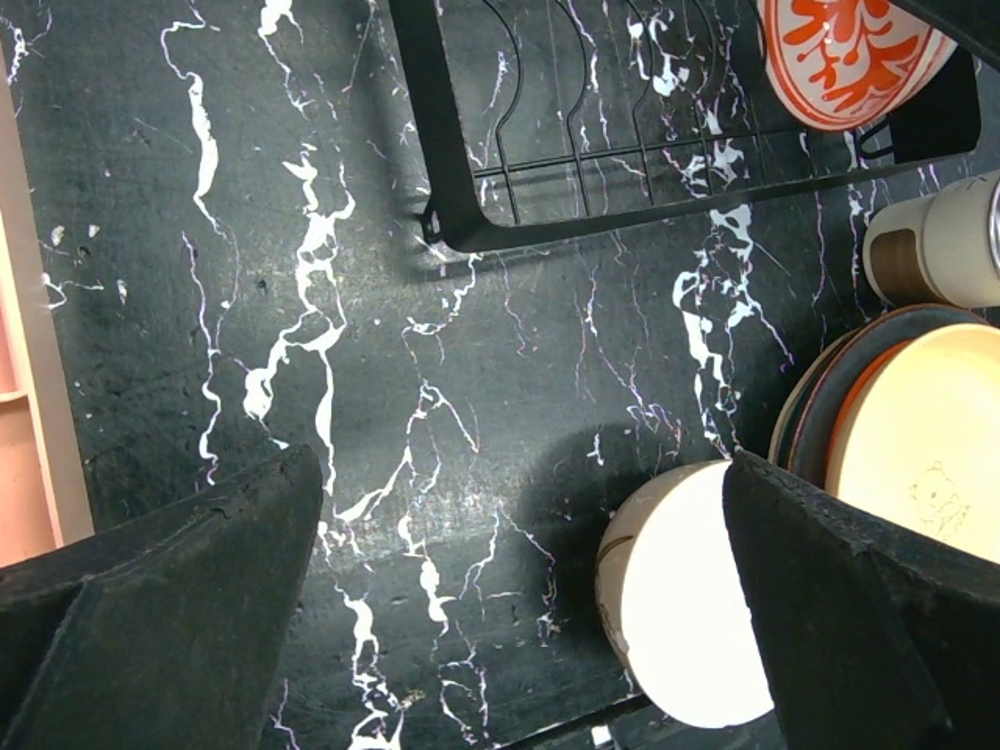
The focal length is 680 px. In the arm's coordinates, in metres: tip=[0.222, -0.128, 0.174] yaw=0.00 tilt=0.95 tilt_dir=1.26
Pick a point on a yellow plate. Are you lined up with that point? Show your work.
Yellow plate: at (960, 453)
Going straight down, the gripper lands at: (379, 423)
Offset right in the picture ≈ 0.320 m
Offset up in the picture ≈ -0.020 m
Picture right, in the arm's axes = (cos(yaw), sin(yaw)) = (cos(0.00), sin(0.00)) = (1.000, 0.000)
Picture up, in the arm's axes = (-sin(yaw), cos(yaw)) = (0.000, 1.000)
Move = offset right * picture right + offset up * picture up = 0.320 * (1.000, 0.000) + (-0.020) * (0.000, 1.000) = (0.320, -0.020) m
New position = tip + move = (0.222, -0.128) + (0.320, -0.020) = (0.542, -0.148) m
Distance to move = sqrt(0.320^2 + (-0.020)^2) = 0.321 m
Lined up (within 0.02 m)? 0.321 >= 0.02, so no
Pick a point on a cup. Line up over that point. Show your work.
Cup: at (978, 246)
Going straight down, the gripper lands at: (379, 423)
Offset right in the picture ≈ 0.282 m
Offset up in the picture ≈ 0.089 m
Picture right, in the arm's axes = (cos(yaw), sin(yaw)) = (cos(0.00), sin(0.00)) = (1.000, 0.000)
Picture up, in the arm's axes = (-sin(yaw), cos(yaw)) = (0.000, 1.000)
Move = offset right * picture right + offset up * picture up = 0.282 * (1.000, 0.000) + 0.089 * (0.000, 1.000) = (0.282, 0.089) m
New position = tip + move = (0.222, -0.128) + (0.282, 0.089) = (0.504, -0.039) m
Distance to move = sqrt(0.282^2 + 0.089^2) = 0.296 m
Lined up before the move (within 0.02 m)? 0.296 >= 0.02, so no
